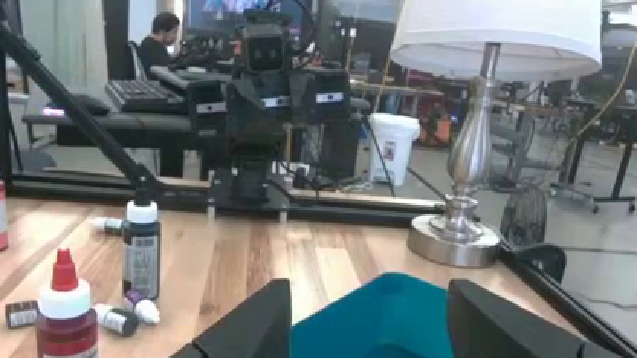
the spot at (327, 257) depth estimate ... 25 inches
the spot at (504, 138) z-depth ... 221 inches
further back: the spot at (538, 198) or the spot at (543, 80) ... The spot at (538, 198)
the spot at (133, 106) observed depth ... 45 inches
